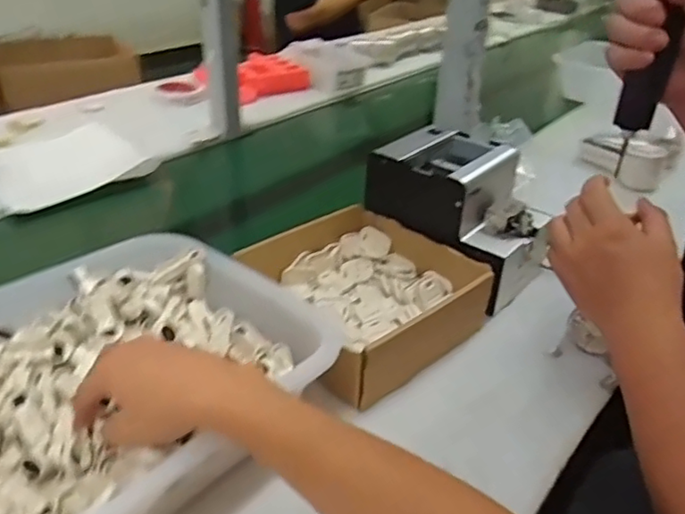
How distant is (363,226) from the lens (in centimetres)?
70.1

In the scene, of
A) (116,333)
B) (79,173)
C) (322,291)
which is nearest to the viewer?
(116,333)

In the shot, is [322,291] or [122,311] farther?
[322,291]

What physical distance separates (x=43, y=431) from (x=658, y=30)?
57.3 centimetres

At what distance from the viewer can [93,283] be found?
530 millimetres

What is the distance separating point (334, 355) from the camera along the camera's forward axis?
19.23 inches

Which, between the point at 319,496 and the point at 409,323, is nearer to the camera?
the point at 319,496

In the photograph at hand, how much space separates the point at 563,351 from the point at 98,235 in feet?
2.788

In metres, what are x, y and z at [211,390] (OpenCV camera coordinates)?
(-0.077, 0.079, 0.354)

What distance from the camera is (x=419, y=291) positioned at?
62.8cm

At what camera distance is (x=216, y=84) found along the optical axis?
1044 mm

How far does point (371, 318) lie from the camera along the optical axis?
62.1 centimetres

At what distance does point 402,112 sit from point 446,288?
841 millimetres

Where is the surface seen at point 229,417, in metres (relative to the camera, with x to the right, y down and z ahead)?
(-0.066, 0.095, 0.356)

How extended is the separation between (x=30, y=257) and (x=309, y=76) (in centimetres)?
66.0

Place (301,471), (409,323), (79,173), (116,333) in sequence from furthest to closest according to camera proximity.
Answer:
(79,173), (409,323), (116,333), (301,471)

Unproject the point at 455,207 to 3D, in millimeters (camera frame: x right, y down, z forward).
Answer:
(117, -49, 621)

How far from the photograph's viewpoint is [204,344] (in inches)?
21.03

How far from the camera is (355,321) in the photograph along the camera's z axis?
61.6 centimetres

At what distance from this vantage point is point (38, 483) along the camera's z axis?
425 millimetres

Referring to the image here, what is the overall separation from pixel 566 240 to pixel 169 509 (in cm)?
38.9

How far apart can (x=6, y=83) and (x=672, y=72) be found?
252.5 cm
